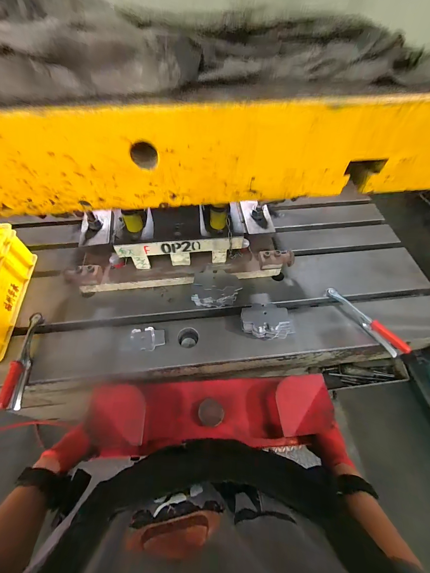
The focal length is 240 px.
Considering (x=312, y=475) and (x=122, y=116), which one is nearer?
(x=122, y=116)

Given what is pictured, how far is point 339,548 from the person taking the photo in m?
0.197

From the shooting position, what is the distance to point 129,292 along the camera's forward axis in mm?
660

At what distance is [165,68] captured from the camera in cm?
18.5

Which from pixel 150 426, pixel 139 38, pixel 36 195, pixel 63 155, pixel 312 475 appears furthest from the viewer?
pixel 150 426

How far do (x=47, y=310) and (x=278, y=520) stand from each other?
2.242 feet

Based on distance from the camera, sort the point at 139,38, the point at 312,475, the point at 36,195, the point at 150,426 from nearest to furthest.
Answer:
1. the point at 139,38
2. the point at 36,195
3. the point at 312,475
4. the point at 150,426

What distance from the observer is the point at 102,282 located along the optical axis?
0.650m

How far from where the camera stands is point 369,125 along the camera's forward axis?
20.9 centimetres

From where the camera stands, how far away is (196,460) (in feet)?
1.050

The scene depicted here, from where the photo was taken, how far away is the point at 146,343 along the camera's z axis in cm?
58.7

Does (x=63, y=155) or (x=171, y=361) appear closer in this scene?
(x=63, y=155)

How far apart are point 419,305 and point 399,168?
572mm

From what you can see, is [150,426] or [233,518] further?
[150,426]

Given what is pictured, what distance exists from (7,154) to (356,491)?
0.671 meters

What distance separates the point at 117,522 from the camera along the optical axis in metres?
0.216

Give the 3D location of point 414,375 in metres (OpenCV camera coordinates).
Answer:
(1.423, 0.635, 1.721)

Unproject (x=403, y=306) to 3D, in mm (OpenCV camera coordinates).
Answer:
(512, 53, 657)

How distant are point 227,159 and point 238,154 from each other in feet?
0.033

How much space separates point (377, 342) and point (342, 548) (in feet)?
1.687

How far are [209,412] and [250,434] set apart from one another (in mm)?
108

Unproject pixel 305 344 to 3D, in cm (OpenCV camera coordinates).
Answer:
(21.8, 14.1, 58.4)

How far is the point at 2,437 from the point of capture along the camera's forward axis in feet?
5.938
